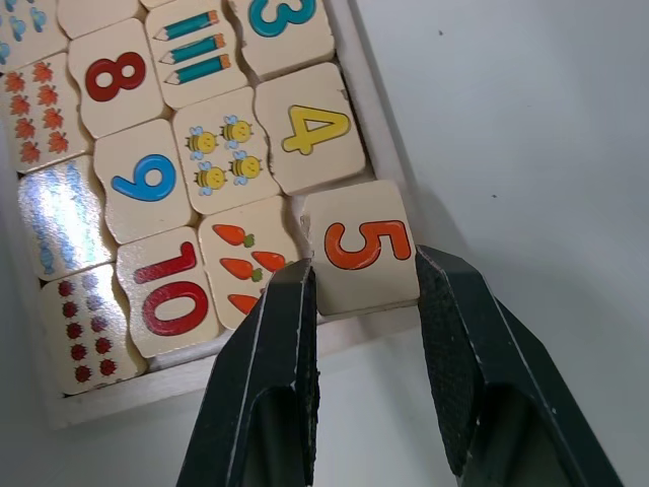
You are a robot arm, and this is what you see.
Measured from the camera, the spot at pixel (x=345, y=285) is 4 inches away.
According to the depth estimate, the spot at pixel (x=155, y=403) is 5 inches from the camera.
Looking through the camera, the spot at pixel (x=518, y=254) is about 4 inches away.
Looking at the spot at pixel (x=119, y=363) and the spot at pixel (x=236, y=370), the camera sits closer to the spot at pixel (x=236, y=370).
